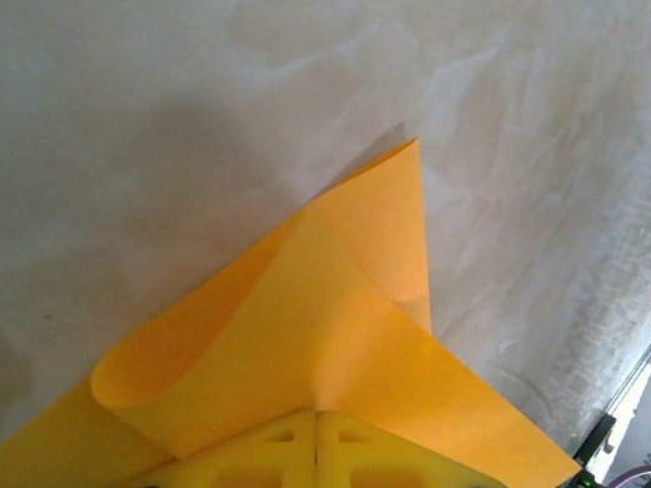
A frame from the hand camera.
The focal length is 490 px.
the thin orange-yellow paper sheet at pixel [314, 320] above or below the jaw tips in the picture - above
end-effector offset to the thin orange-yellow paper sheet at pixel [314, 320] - 0.0 cm left, then 2.8 cm up, then 0.3 cm back
